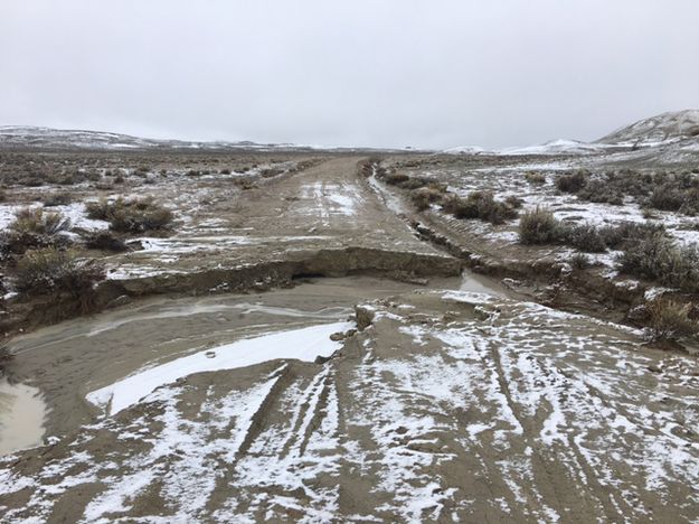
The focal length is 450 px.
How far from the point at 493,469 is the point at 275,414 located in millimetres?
2068

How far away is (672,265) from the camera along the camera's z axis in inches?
320

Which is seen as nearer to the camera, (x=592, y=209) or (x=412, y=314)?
(x=412, y=314)

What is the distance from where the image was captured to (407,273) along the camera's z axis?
33.6ft

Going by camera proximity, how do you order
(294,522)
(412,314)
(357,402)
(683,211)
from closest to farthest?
(294,522)
(357,402)
(412,314)
(683,211)

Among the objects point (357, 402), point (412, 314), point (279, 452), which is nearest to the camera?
point (279, 452)

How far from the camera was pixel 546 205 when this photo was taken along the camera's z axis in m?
14.9

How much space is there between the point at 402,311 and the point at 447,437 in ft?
10.9

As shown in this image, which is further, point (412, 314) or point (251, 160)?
point (251, 160)

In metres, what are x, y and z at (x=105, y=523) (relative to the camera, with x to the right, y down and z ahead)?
(-1.66, 1.78, 3.09)

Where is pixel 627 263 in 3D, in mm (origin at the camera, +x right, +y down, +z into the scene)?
(5404, 33, 8797)

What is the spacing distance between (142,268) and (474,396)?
22.5ft

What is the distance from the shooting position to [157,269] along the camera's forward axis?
8867 mm

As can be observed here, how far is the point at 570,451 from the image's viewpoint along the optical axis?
3.91 m

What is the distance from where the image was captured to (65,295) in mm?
7852

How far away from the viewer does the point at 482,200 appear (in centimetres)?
1467

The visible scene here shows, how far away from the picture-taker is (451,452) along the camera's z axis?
3.85 m

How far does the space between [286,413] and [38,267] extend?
6048 mm

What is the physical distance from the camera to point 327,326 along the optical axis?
729 cm

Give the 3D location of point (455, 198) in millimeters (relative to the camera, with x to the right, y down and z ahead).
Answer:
(3653, -2172, 15586)

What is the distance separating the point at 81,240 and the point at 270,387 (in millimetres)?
7701

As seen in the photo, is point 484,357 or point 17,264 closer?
point 484,357

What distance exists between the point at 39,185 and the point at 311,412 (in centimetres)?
1893
